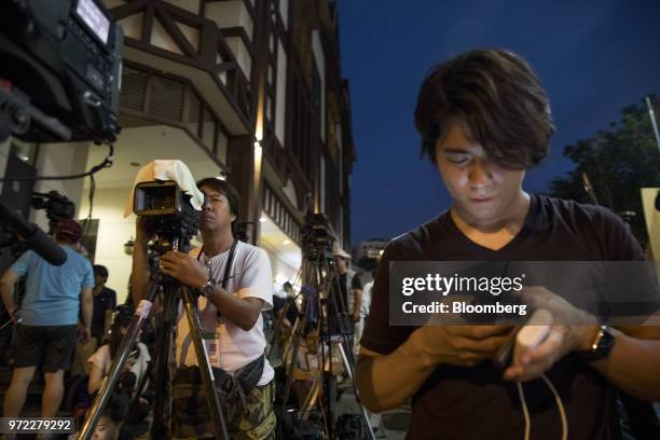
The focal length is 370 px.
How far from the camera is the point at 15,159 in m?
5.39

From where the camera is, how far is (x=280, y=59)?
1309 cm

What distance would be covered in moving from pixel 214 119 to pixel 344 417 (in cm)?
749

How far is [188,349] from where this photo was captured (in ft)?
5.60

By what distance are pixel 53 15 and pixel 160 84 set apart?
6.92 metres

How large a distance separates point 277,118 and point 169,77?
18.5 ft

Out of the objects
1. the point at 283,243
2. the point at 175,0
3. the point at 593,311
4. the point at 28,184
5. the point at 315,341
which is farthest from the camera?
the point at 283,243

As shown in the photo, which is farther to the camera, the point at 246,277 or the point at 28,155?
the point at 28,155

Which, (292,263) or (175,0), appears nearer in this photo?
(175,0)

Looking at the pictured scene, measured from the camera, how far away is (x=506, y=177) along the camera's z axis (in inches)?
32.6

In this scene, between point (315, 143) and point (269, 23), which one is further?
point (315, 143)

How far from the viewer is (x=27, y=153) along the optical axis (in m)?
5.60

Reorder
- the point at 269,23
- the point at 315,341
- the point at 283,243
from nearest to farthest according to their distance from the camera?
the point at 315,341 < the point at 269,23 < the point at 283,243

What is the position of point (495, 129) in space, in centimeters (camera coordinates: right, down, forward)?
(35, -19, 79)

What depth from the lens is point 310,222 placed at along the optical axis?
313 centimetres

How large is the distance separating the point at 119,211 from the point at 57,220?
22.1ft

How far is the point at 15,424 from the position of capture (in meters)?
2.66

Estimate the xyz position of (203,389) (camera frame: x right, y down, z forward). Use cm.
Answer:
(-54, 72, 159)

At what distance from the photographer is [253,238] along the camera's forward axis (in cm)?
862

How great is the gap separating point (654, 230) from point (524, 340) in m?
3.03

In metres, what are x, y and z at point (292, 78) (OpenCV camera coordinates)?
(-1.42, -5.42, 14.29)

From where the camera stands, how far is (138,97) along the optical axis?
21.0 feet

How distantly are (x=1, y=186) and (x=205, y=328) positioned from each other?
15.7 feet
